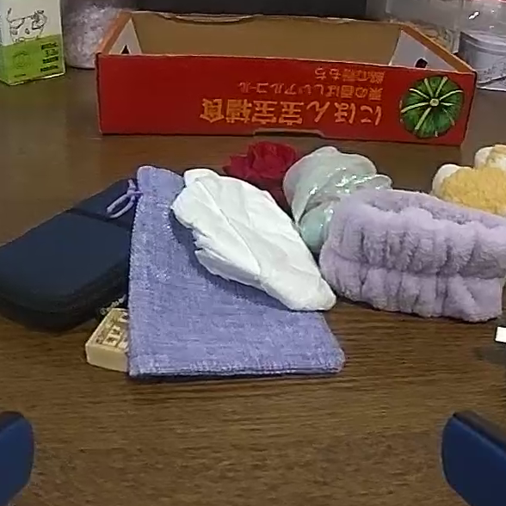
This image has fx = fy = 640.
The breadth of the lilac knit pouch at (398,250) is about 6.2 centimetres.
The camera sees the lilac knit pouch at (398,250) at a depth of 30.8 centimetres.
